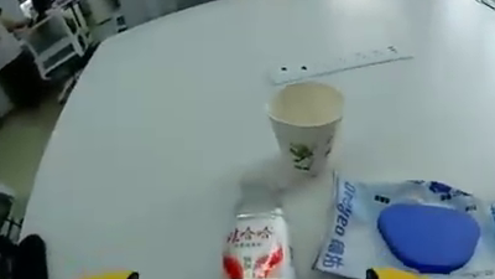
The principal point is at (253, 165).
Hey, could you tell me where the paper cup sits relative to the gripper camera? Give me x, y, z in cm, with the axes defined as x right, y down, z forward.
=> (5.3, -4.9, 26.3)
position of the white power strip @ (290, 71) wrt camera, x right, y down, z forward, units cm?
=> (6.2, -14.2, 40.9)
